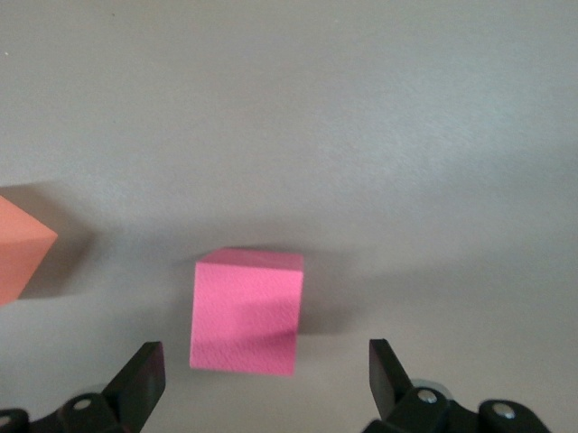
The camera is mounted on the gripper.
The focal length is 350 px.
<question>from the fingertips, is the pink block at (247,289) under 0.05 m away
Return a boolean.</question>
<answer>true</answer>
